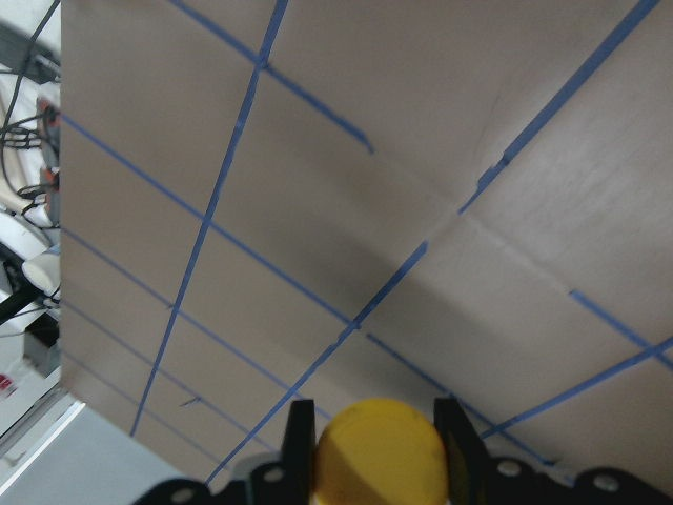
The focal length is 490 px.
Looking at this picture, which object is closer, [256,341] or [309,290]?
[309,290]

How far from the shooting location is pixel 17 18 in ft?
2.321

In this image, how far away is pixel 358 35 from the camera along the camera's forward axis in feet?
1.367

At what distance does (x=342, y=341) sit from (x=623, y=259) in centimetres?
37.1

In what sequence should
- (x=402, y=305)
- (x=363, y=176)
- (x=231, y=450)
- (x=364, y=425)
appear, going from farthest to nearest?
(x=231, y=450) → (x=402, y=305) → (x=363, y=176) → (x=364, y=425)

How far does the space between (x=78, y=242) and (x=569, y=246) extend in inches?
28.84

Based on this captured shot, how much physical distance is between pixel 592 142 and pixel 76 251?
78.5 cm

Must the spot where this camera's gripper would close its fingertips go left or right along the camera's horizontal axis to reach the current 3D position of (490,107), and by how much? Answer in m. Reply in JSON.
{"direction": "right", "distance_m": 0.116}

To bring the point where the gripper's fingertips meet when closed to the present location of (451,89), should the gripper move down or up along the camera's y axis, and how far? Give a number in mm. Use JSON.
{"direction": "up", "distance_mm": 197}

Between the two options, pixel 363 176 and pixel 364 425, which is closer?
pixel 364 425

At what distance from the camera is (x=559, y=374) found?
0.561 meters

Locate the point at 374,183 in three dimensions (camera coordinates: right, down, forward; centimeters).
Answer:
(3.8, -7.3, 50.4)

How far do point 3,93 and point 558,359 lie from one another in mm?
940

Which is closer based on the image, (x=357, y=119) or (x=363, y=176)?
(x=357, y=119)

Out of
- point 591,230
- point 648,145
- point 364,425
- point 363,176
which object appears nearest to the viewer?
point 364,425

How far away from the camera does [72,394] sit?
1286mm

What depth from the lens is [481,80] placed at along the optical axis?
0.400 metres

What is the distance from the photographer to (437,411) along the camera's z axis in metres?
0.150

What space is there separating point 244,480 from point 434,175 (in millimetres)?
395

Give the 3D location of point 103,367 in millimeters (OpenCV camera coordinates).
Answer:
(-523, 254, 1089)

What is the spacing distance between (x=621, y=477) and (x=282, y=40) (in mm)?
434

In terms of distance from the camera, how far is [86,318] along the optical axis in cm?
96.9

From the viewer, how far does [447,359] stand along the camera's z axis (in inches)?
24.51

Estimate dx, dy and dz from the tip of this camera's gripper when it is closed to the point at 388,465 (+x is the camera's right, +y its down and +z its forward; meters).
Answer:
(0.002, 0.000, -0.027)

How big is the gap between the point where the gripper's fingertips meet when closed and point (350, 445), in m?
0.025

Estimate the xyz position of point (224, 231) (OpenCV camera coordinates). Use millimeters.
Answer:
(-150, -29, 644)

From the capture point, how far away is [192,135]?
0.559 metres
